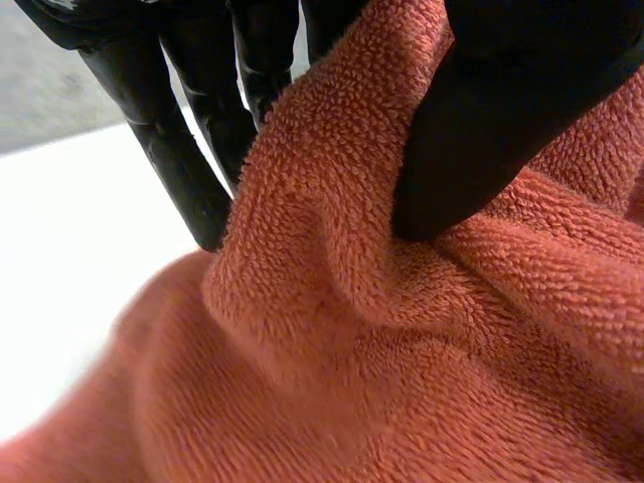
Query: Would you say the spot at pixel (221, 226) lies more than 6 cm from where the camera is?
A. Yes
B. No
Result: A
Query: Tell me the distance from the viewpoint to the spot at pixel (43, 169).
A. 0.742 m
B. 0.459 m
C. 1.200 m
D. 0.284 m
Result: B
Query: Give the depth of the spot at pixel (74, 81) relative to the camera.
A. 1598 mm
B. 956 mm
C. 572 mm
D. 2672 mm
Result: C
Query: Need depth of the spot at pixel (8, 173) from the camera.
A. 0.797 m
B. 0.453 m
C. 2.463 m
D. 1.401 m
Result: B
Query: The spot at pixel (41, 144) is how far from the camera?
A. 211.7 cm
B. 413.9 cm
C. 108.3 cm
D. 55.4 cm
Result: D
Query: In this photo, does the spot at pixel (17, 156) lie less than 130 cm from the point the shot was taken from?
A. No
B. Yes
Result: B
